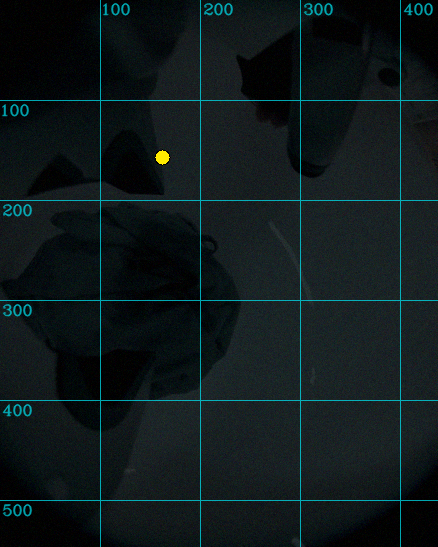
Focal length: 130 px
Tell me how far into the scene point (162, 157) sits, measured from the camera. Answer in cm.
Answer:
20.3
